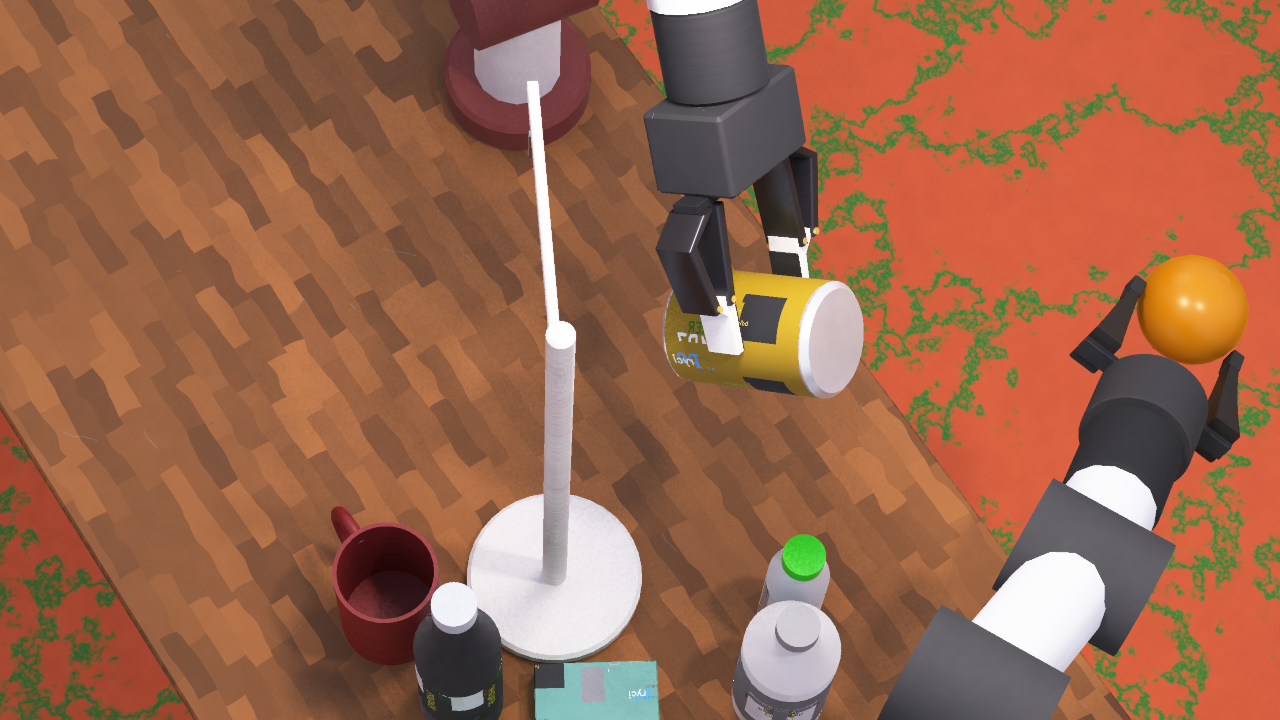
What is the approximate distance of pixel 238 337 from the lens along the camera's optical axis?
6.917 ft

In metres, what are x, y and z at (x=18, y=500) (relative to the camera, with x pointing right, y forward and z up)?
(-0.627, 2.789, -0.142)

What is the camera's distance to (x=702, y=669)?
202.1 centimetres

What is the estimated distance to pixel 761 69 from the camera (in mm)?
1664

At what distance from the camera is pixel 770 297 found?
5.640 ft

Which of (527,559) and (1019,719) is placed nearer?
(1019,719)

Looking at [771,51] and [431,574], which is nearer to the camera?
[431,574]

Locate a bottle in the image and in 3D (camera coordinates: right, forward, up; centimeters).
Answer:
(786,663), at (10.0, 187.9, -20.6)

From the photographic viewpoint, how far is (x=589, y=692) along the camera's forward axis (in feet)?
6.50

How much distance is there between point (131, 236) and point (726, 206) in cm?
46.2

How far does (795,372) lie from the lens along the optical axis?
1706mm

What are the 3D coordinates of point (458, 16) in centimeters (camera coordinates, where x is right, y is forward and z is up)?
(-13.5, 205.4, 25.5)

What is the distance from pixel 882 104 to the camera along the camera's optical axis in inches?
118.05

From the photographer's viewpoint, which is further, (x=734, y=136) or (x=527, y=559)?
(x=527, y=559)

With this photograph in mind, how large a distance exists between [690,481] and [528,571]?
0.471ft

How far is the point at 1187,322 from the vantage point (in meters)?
1.98

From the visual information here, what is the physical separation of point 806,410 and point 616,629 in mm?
230

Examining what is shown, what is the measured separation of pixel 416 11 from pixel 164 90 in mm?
211

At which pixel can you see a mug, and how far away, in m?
(382,586), 2.032 m
